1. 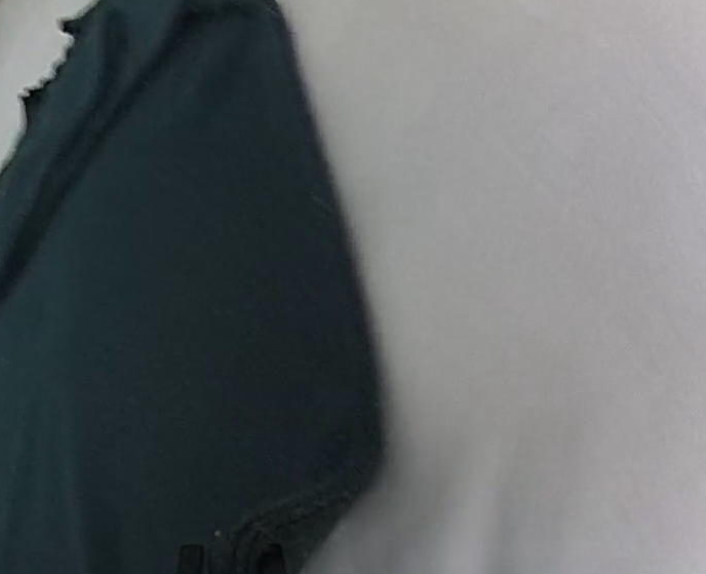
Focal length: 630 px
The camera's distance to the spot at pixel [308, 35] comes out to 231mm.
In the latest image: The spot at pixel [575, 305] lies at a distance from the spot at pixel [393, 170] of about 70mm.
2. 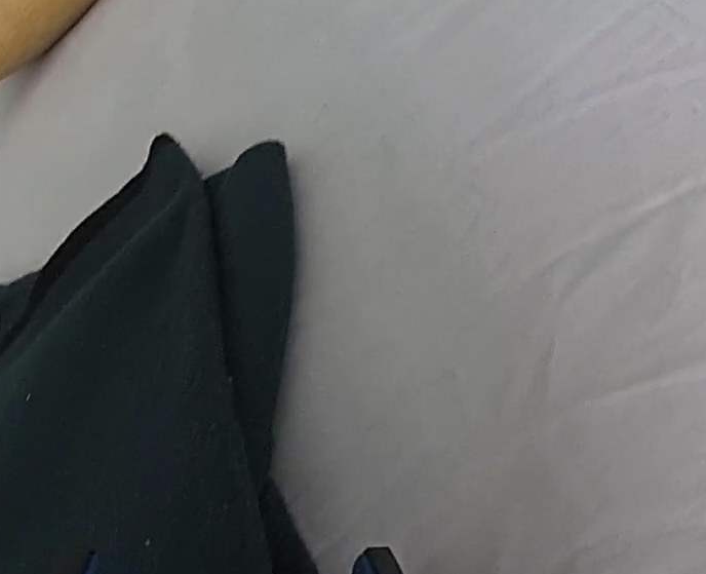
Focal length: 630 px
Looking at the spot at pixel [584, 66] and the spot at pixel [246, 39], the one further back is the spot at pixel [246, 39].
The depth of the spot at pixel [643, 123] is 148mm.
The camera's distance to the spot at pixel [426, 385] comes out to 154mm.
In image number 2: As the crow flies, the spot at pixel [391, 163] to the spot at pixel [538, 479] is 110mm.
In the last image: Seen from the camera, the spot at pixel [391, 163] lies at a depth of 199mm.
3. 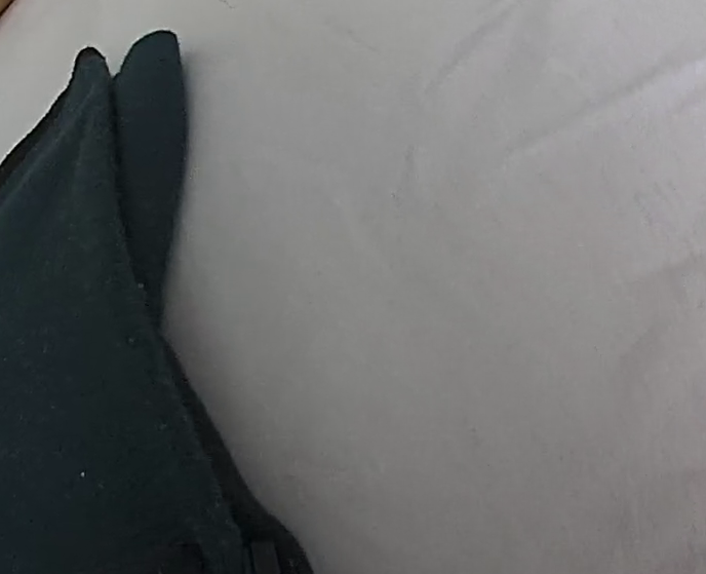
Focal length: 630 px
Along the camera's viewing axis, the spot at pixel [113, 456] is 140mm out.
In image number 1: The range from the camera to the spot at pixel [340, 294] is 174mm.
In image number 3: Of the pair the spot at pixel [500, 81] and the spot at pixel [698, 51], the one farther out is the spot at pixel [500, 81].
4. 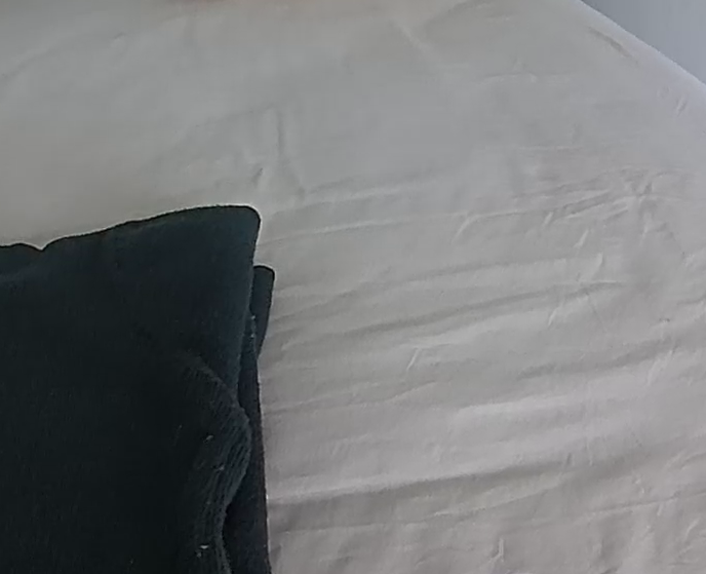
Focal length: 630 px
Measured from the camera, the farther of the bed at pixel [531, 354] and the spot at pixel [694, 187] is the spot at pixel [694, 187].
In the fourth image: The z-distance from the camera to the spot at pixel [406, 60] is 615mm.
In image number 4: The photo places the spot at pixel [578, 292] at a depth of 323mm.
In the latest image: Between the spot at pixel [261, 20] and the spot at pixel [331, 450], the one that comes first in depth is the spot at pixel [331, 450].
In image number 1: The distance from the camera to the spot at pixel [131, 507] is 209mm.
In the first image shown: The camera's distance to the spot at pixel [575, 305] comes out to 128mm.
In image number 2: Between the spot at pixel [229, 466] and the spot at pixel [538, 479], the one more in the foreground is the spot at pixel [538, 479].
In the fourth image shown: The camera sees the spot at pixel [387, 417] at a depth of 253mm.
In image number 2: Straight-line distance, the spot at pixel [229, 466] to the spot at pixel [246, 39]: 242mm.
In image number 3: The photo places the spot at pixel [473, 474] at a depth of 100mm.
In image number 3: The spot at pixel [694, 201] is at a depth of 89mm.
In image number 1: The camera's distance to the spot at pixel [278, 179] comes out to 210mm.
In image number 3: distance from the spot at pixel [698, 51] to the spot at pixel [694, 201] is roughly 32mm
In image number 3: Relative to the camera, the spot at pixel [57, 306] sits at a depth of 177mm.
